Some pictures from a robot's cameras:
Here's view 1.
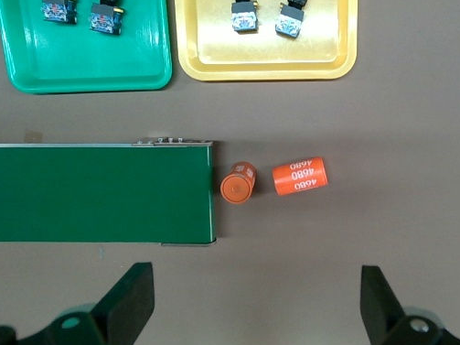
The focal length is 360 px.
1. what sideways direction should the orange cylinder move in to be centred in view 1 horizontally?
left
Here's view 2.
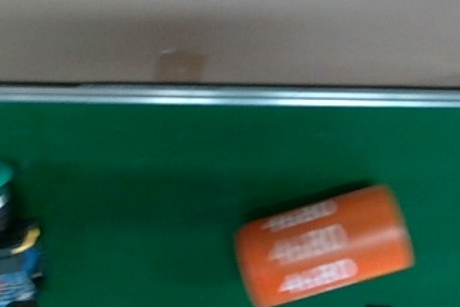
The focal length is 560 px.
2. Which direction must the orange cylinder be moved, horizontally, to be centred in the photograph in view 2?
left
